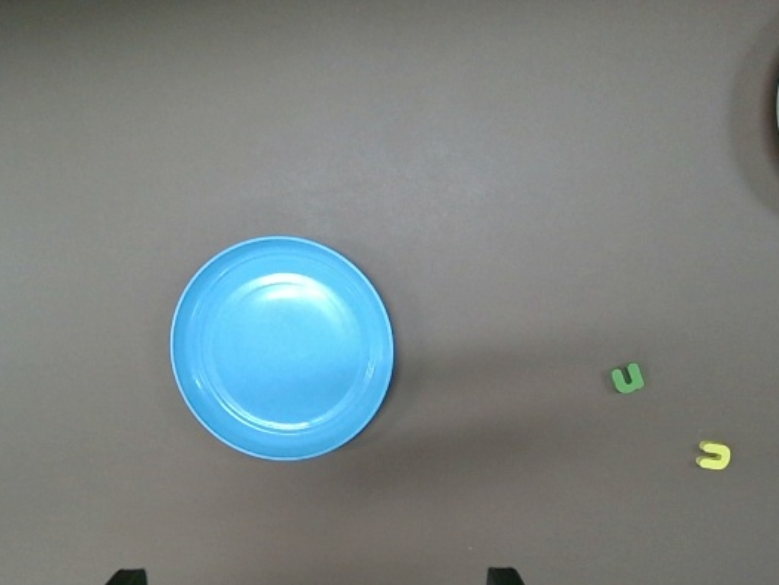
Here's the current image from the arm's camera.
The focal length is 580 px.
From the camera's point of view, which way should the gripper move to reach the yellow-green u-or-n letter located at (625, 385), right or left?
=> Right.
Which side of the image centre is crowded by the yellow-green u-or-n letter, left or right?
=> Right.
